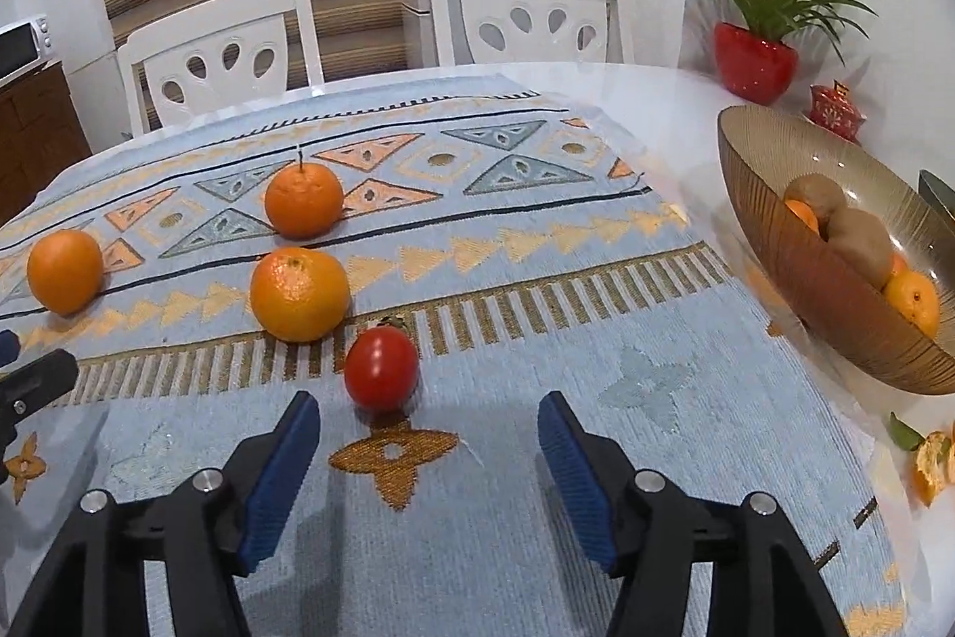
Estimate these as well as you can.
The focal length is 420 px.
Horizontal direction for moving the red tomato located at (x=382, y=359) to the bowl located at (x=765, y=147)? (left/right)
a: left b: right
b
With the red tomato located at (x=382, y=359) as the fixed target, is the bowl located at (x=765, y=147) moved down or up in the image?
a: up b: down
b
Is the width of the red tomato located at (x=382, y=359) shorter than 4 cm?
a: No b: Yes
b
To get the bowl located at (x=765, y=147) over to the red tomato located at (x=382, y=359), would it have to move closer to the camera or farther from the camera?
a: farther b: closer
b
